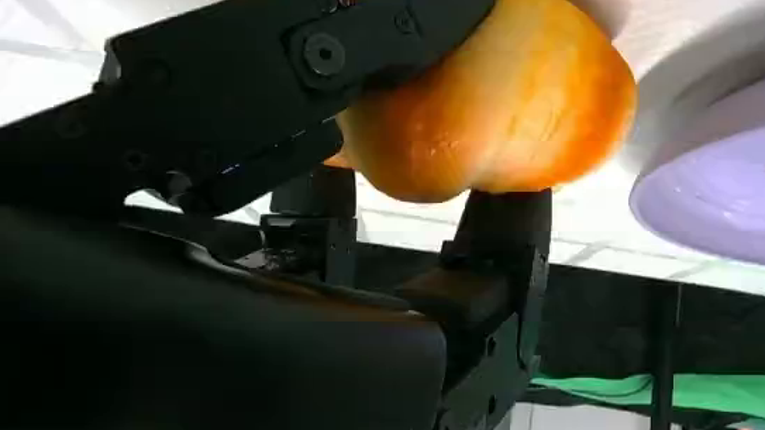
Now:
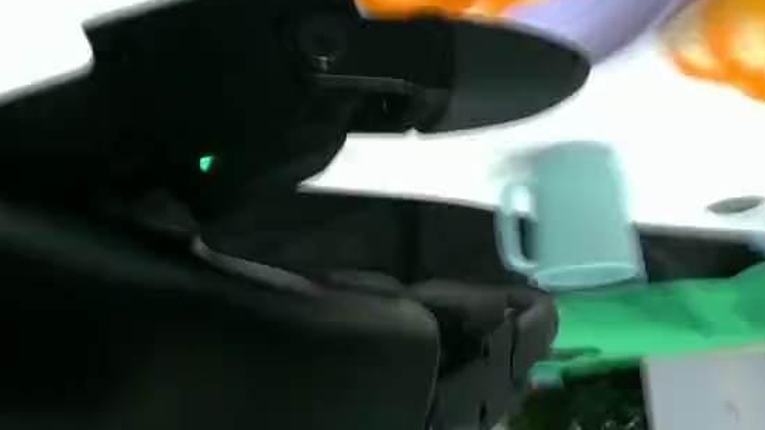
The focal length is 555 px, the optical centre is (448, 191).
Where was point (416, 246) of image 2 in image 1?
[667, 303]
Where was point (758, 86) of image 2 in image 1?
out of view
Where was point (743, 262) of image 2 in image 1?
out of view
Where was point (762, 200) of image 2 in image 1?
out of view
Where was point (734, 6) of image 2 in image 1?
out of view
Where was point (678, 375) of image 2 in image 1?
out of view
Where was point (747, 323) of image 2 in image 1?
out of view
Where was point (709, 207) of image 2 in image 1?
out of view
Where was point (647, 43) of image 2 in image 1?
out of view
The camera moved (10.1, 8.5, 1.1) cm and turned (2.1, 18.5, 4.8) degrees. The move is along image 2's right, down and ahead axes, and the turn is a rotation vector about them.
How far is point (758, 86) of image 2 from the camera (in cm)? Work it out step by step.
Match in image 1: out of view, so can't triangulate
Depth: about 27.6 cm
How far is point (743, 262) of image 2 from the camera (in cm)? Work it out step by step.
Match in image 1: out of view, so can't triangulate
Depth: about 94.3 cm
